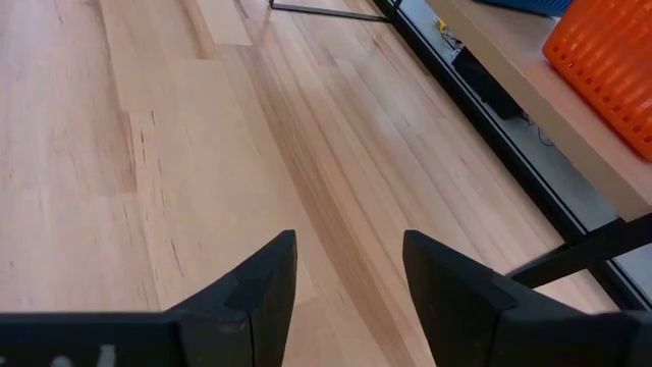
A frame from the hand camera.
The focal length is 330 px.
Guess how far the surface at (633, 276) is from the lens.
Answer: 33.6 centimeters
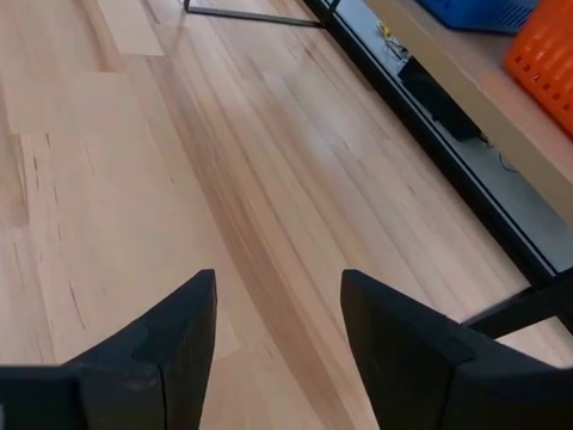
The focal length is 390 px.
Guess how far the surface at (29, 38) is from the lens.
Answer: 29.0 centimeters
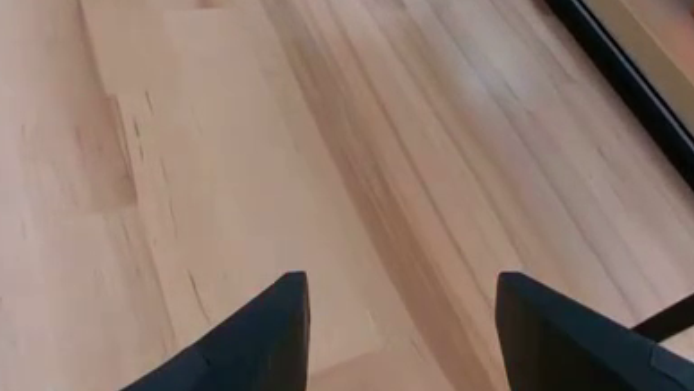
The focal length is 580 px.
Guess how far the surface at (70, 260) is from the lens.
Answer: 26.2 centimeters
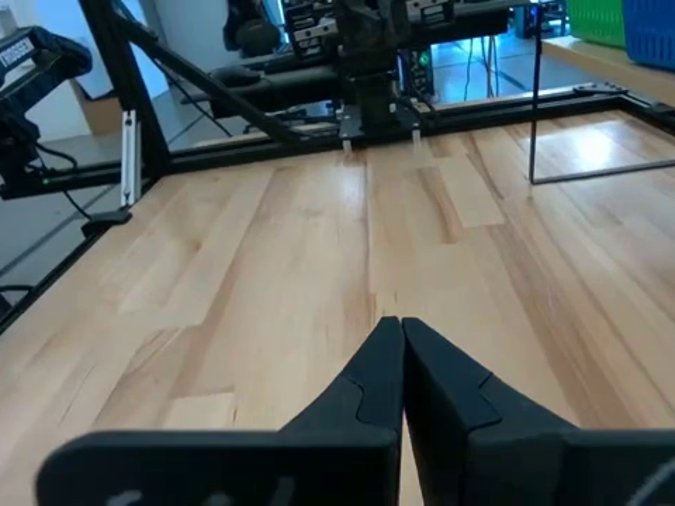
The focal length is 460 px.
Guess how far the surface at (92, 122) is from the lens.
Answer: 353.4 centimeters
